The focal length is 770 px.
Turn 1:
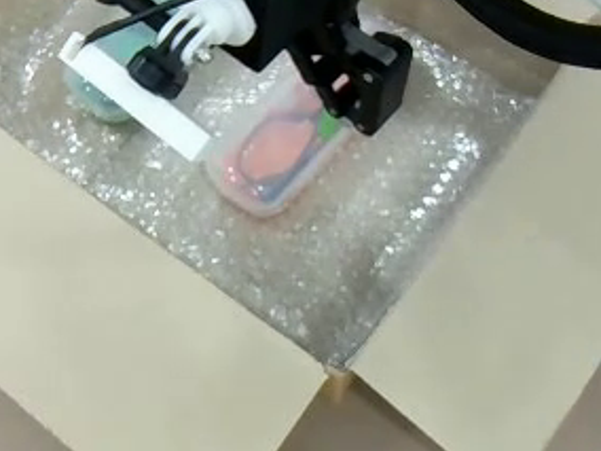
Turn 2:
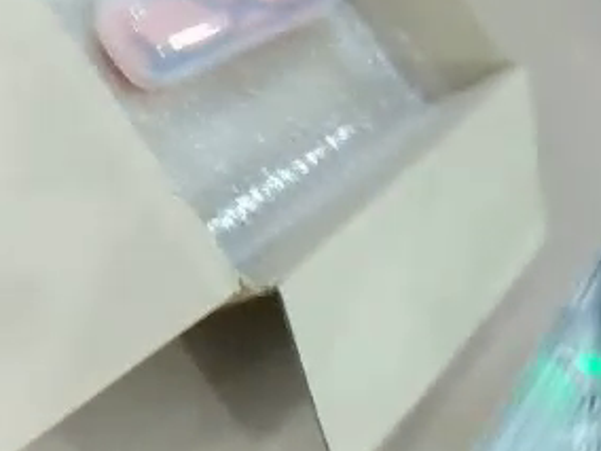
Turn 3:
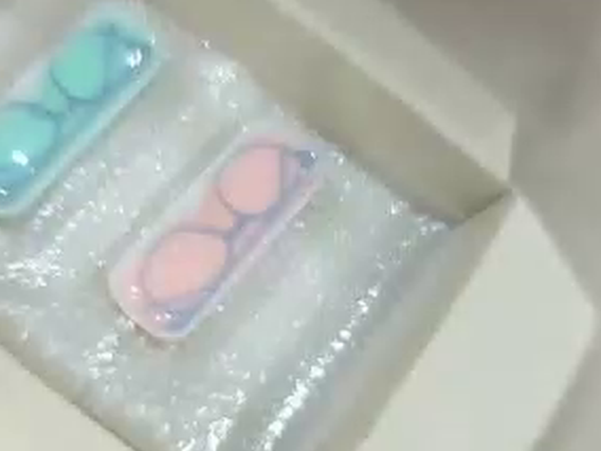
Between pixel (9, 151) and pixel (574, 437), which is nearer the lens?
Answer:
pixel (9, 151)
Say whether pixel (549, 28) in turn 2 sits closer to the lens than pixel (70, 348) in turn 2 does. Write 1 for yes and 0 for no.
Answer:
0
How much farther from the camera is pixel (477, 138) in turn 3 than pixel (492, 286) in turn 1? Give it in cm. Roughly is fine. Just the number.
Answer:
9
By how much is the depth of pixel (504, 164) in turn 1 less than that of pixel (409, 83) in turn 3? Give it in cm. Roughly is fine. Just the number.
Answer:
9
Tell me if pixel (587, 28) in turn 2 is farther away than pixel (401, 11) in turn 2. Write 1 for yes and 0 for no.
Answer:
1
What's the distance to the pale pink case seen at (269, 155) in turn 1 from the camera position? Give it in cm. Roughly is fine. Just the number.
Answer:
51
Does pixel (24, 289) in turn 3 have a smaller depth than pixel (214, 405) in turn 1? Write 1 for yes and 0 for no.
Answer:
0
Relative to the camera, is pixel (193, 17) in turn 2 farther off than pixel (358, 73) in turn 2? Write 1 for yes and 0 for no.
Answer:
0
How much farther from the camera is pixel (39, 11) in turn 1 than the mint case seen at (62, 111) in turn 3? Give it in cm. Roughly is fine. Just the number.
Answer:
8
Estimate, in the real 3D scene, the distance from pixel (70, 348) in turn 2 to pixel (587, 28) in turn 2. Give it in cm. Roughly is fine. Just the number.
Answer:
63
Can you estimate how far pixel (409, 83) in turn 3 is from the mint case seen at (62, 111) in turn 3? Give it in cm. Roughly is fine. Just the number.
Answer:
22
